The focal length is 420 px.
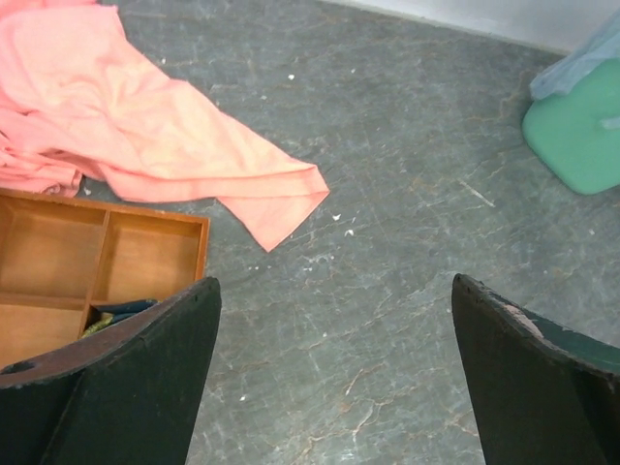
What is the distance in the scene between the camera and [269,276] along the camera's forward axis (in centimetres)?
46.0

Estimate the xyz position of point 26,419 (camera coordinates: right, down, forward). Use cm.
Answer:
(-3.9, 2.6, 6.0)

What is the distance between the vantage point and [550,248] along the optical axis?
0.61 meters

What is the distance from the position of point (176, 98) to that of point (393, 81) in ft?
1.04

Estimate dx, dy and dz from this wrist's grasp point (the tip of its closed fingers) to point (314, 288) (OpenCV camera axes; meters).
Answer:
(-0.003, 0.043, 0.321)

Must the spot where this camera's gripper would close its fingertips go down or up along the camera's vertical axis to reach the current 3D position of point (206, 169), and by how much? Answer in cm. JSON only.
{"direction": "up", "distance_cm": 8.9}

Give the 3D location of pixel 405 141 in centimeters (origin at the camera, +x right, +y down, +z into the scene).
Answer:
(13.5, -12.8, 58.5)

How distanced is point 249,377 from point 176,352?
329 mm

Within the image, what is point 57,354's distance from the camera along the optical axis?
0.09 metres

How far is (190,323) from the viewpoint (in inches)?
4.78

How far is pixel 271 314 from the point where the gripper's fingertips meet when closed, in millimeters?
309

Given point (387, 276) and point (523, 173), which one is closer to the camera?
point (387, 276)

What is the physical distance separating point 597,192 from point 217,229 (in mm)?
609

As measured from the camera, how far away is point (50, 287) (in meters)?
0.39

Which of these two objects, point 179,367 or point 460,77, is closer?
point 179,367

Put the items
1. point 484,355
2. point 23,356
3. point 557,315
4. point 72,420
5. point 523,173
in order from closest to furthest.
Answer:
point 72,420
point 484,355
point 23,356
point 557,315
point 523,173

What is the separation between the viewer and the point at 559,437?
74 mm

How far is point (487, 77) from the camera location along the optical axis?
692 mm

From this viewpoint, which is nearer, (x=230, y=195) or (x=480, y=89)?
(x=230, y=195)

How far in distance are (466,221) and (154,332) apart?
1.770 feet

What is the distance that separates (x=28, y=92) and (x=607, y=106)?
2.211 feet

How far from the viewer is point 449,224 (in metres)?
0.56

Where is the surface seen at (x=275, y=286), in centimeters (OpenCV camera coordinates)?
(-3.7, 5.8, 45.8)

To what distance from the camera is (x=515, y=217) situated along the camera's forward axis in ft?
1.99

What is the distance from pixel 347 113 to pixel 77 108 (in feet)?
1.04

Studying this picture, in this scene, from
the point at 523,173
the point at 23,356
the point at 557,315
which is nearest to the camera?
the point at 23,356

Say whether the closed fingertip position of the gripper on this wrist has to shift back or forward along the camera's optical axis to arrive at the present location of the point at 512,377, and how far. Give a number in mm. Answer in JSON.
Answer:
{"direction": "back", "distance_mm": 55}
